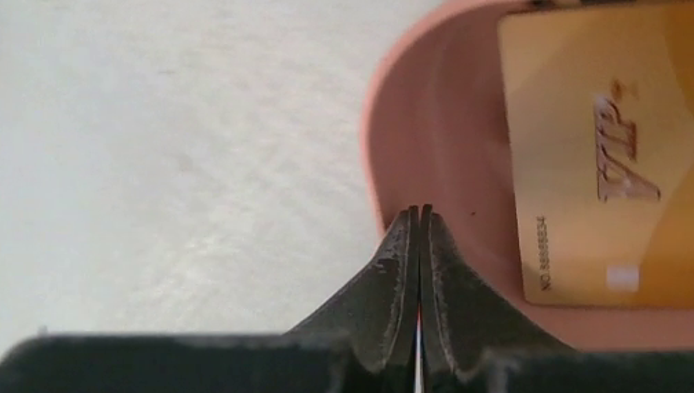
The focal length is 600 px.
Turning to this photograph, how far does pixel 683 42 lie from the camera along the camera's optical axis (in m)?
0.120

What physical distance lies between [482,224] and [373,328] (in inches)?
3.75

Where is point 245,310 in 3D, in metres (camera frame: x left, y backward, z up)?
(0.039, -0.243, -0.044)

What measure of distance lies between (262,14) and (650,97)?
0.365ft

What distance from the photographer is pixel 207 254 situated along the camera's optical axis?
0.236m

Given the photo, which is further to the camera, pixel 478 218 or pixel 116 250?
pixel 116 250

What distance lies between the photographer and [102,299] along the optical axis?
0.271 m

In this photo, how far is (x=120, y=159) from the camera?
22.7cm

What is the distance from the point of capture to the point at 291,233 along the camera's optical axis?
21.6cm

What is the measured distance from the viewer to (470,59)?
0.152m

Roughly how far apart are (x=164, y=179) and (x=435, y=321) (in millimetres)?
164

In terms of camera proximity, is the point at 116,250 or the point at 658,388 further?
the point at 116,250

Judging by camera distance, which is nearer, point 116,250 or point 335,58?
point 335,58

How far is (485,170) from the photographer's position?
0.540ft

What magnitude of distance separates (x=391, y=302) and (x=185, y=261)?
0.167 meters

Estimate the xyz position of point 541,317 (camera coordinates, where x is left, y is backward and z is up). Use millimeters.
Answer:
(-54, -162, -34)

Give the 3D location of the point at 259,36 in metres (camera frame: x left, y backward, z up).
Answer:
(0.026, -0.181, 0.048)

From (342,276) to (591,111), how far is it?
0.369 ft

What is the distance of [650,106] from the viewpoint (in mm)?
129

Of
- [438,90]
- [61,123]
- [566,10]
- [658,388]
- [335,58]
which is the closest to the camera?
[658,388]

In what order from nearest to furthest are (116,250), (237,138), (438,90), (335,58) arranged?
(438,90) → (335,58) → (237,138) → (116,250)

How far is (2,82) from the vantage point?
228mm
